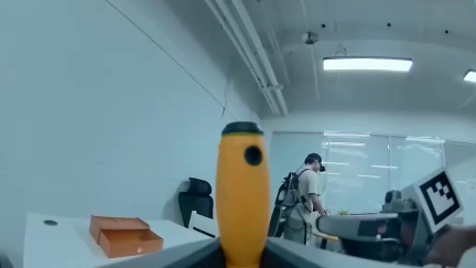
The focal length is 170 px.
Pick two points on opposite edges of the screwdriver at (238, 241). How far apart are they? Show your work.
Physical size ≈ 2.6 cm
Opposite edges: (220, 241), (266, 241)
Apparent size = 266 - 220 = 46 px
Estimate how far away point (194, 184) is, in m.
1.581
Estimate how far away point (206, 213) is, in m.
1.670
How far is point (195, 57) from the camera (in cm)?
162.0
